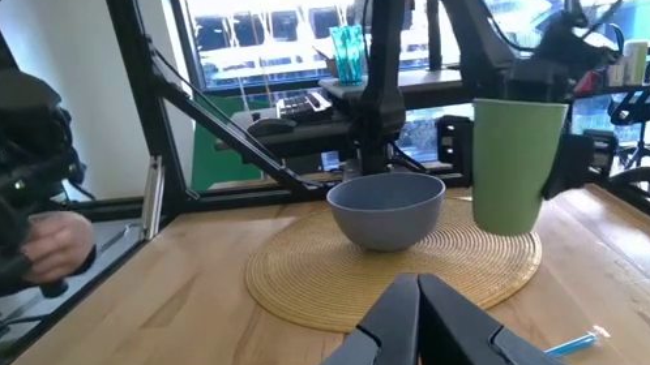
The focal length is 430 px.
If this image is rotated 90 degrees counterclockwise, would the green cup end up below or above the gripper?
above
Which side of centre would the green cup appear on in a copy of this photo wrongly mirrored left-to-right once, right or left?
left
